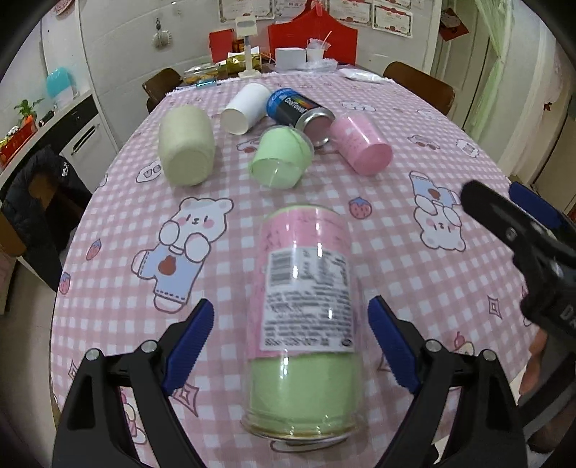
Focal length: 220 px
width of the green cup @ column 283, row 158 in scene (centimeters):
5.7
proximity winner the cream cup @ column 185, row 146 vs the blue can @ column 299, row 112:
cream cup
